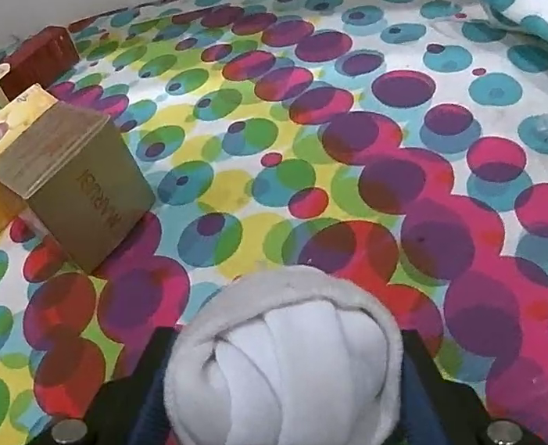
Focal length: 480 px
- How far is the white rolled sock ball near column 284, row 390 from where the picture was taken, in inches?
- Roughly 3.5 inches.
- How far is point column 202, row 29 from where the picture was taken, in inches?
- Roughly 11.3 inches.
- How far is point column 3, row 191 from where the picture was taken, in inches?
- Roughly 6.4 inches.
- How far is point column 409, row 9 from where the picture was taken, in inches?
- Roughly 9.8 inches.
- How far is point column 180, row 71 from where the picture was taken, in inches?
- Roughly 10.1 inches.
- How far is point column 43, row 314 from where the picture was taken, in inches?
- Roughly 6.6 inches.
